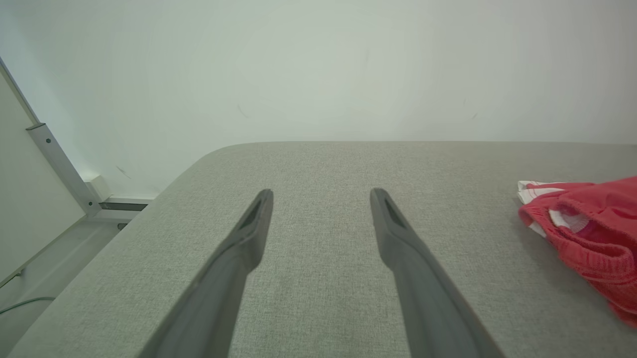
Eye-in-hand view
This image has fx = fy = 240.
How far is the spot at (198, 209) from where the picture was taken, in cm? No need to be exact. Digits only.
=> 32
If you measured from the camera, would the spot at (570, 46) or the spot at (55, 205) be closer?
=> spot at (570, 46)
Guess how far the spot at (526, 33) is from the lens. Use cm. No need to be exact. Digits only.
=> 48
